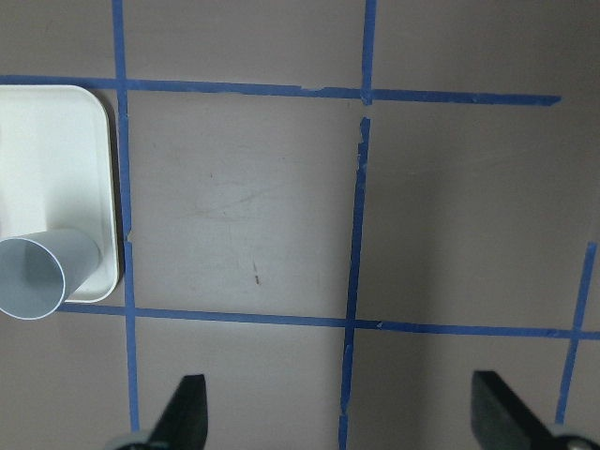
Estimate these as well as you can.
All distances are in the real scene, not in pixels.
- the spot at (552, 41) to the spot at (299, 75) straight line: 23.8 cm
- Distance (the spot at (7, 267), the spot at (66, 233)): 5.7 cm
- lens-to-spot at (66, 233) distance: 42.8 cm
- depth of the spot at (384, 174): 43.4 cm
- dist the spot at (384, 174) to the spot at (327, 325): 17.2 cm
